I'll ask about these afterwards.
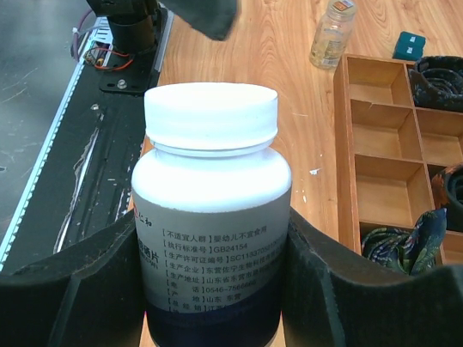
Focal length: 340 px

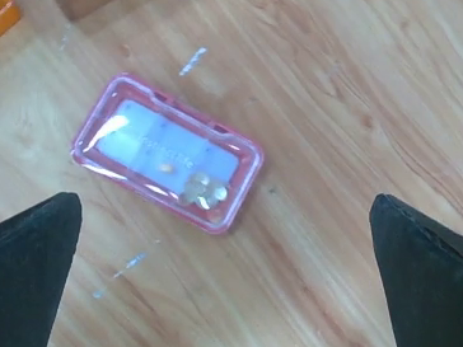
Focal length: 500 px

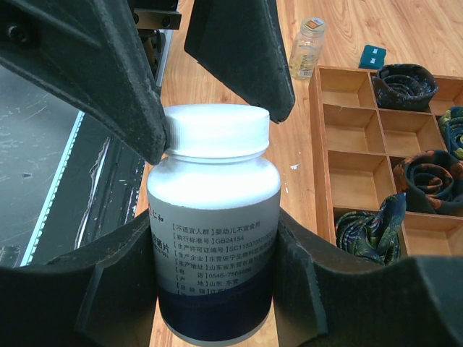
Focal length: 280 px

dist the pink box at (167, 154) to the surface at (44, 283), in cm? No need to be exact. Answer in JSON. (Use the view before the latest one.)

{"answer_cm": 21}

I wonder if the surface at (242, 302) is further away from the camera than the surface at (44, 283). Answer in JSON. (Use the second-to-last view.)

{"answer": true}

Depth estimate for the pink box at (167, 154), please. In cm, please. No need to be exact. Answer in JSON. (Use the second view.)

{"answer_cm": 34}

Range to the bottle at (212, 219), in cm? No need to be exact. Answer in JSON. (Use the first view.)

{"answer_cm": 9}

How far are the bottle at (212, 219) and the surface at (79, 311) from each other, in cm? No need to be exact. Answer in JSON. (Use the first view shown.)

{"answer_cm": 4}

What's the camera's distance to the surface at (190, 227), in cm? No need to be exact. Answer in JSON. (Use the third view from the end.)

{"answer_cm": 9}

